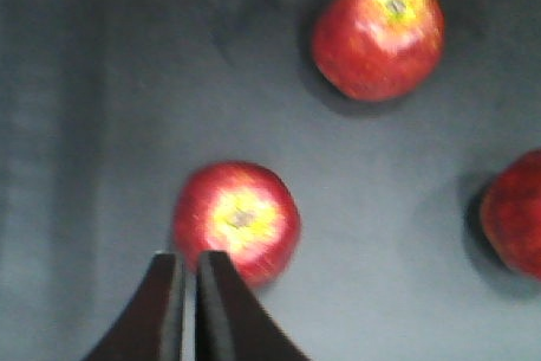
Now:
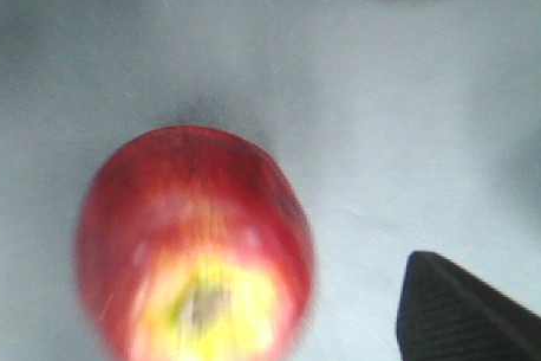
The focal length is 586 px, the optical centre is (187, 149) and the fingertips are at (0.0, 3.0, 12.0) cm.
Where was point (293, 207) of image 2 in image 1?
[288, 192]
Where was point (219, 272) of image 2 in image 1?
[249, 206]
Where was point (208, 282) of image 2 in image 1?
[243, 210]
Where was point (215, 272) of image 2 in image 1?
[247, 206]
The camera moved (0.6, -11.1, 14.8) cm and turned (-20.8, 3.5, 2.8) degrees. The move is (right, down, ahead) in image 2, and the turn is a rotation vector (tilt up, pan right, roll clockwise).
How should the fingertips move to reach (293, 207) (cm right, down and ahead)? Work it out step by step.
Same point in image 1: (288, 192)
Lens distortion: small
Without the rotation = (288, 192) rotated by (20.8, -3.5, -2.8) degrees = (251, -30)
Disparity in y = -30 - 207 = -237 px
Pixels from centre = -30 - 149 = -179 px
Depth = (focal length * move down - pixels from centre * move ahead) / disparity = (586 * (-11.1) - (-179) * 14.8) / (-237) = (-6504.6 - (-2649.2)) / (-237) = -3855.4 / (-237) = 16.3 cm
Right of the camera = (x - centre x) * depth / focal length = (293 - 187) * 16.3 / 586 = 2.9 cm
Down from the camera = (y - centre y) * depth / focal length = (207 - 149) * 16.3 / 586 = 1.6 cm
Offset = (right, down, depth) - fingertips = (2.9, 1.6, 16.3) - (0.0, 3.0, 12.0) = (2.9, -1.4, 4.3) cm
Would closing now pinch that exact spot? no
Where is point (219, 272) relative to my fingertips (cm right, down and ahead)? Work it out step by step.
Same point in image 1: (249, 206)
Lens distortion: small
Without the rotation = (249, 206) rotated by (20.8, -3.5, -2.8) degrees = (211, -13)
Disparity in y = -13 - 272 = -285 px
Pixels from centre = -13 - 149 = -162 px
Depth = (focal length * move down - pixels from centre * move ahead) / disparity = (586 * (-11.1) - (-162) * 14.8) / (-285) = (-6504.6 - (-2397.6)) / (-285) = -4107 / (-285) = 14.4 cm
Right of the camera = (x - centre x) * depth / focal length = (219 - 187) * 14.4 / 586 = 0.8 cm
Down from the camera = (y - centre y) * depth / focal length = (272 - 149) * 14.4 / 586 = 3.0 cm
Offset = (right, down, depth) - fingertips = (0.8, 3.0, 14.4) - (0.0, 3.0, 12.0) = (0.8, 0.0, 2.4) cm
Would closing now pinch that exact spot? no
